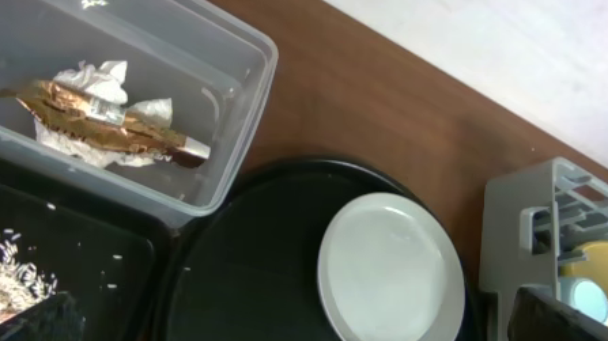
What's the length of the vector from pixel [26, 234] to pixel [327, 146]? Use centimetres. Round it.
32
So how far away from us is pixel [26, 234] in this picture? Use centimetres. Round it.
36
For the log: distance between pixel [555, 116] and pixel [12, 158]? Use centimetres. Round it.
72
